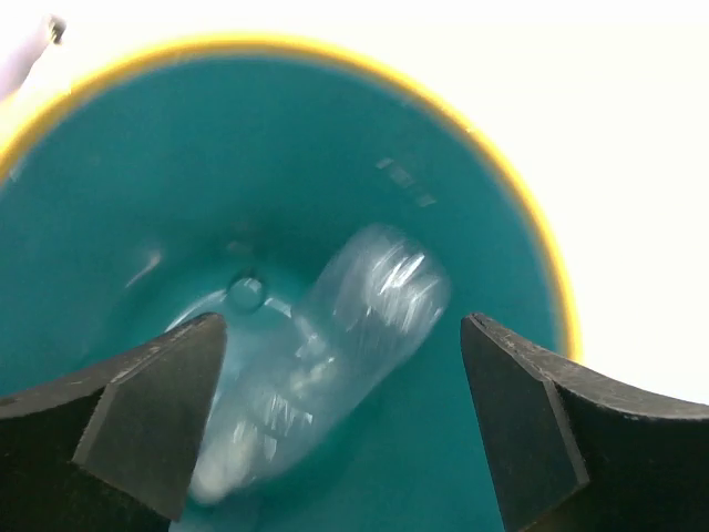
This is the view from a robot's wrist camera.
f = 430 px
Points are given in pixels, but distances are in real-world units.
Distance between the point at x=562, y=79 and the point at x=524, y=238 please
295 mm
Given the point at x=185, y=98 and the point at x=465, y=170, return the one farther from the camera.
The point at x=465, y=170
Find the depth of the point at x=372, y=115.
234 mm
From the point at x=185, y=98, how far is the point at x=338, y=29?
280 mm
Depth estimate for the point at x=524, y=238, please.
224 mm
